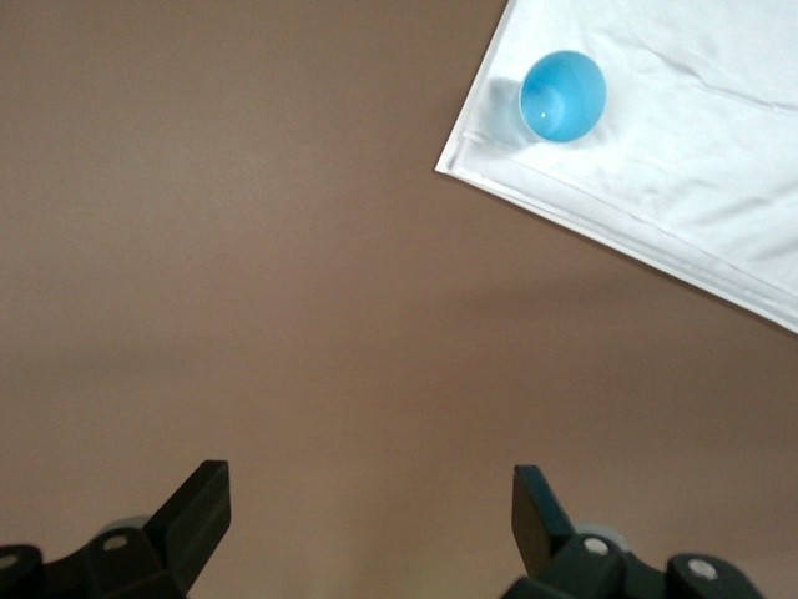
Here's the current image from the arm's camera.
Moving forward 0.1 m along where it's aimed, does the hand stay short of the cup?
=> Yes.
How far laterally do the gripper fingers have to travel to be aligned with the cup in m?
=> I'd say 0.166 m to the right.
